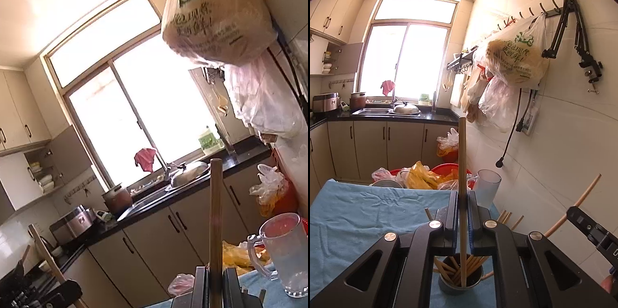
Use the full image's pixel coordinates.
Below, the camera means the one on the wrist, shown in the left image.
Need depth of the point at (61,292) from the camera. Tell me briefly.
Close to 17cm.
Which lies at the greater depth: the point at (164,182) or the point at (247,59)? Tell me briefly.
I'd go with the point at (164,182).
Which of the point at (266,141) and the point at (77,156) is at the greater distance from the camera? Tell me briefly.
the point at (77,156)
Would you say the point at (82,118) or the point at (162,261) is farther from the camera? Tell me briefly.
The point at (82,118) is further.
